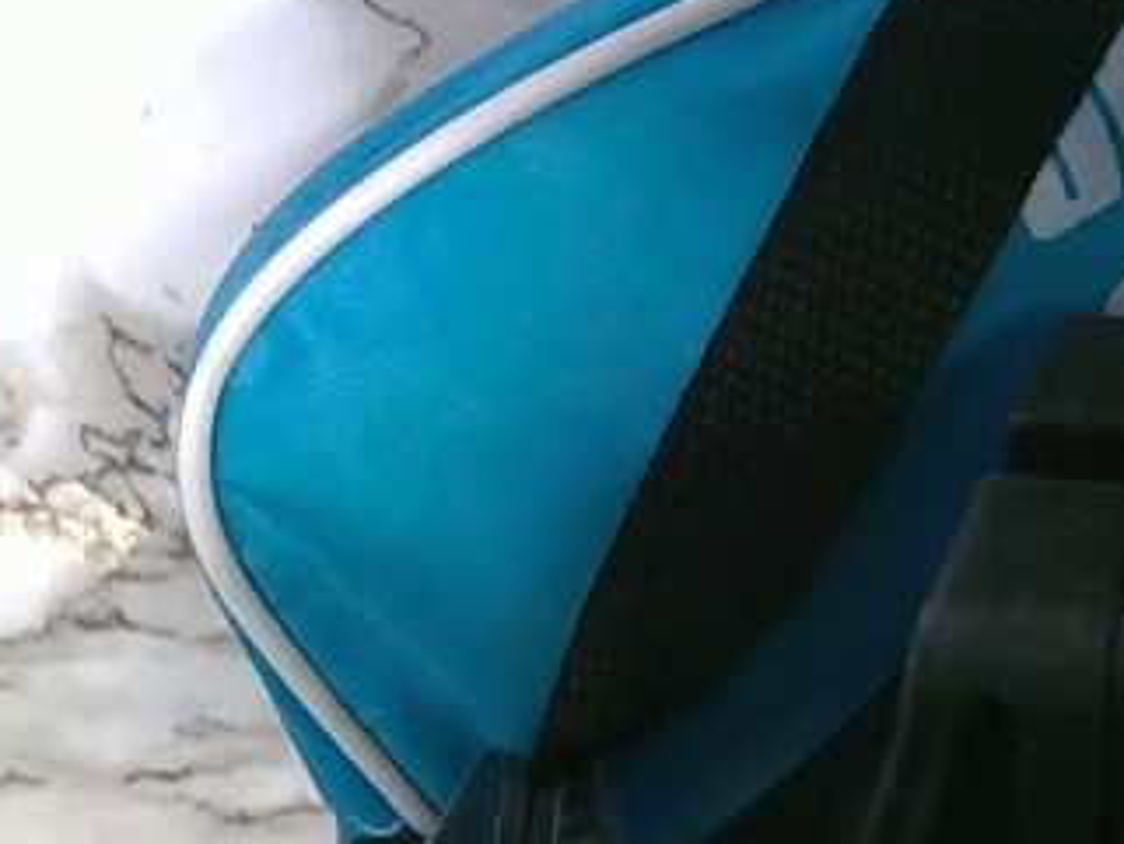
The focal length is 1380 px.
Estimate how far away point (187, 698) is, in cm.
17.4
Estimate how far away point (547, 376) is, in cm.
13.4
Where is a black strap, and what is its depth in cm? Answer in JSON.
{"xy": [975, 68], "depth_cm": 11.9}
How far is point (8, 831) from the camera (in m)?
0.176
